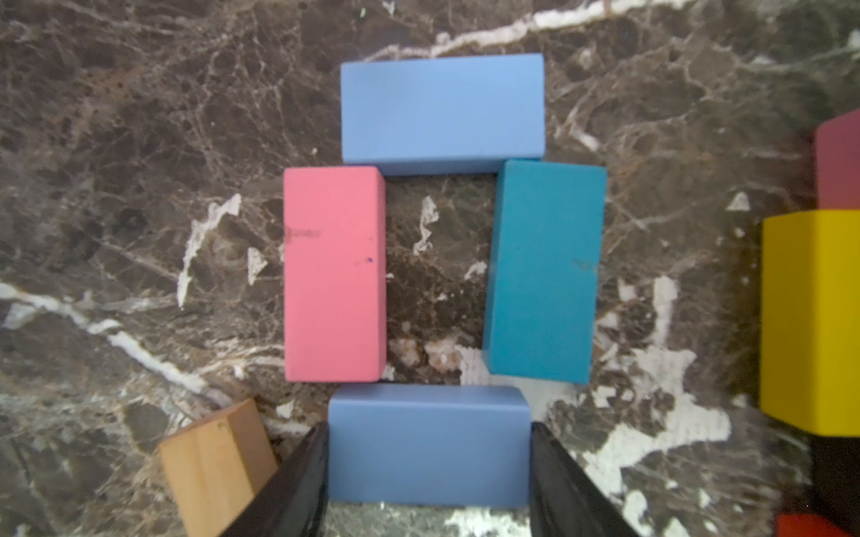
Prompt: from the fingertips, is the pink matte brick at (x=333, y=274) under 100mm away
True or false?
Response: true

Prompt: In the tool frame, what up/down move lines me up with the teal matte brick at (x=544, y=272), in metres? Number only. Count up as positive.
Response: +0.048

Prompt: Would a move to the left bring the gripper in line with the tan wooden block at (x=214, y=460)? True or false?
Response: true

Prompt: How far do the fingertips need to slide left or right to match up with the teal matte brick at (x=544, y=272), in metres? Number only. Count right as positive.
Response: +0.034

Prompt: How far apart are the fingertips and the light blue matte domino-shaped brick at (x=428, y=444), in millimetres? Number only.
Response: 7

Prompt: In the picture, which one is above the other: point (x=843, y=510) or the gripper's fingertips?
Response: the gripper's fingertips

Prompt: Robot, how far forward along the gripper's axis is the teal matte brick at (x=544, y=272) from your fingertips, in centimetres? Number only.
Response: 1.6

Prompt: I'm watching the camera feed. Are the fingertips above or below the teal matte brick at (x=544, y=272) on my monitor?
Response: below

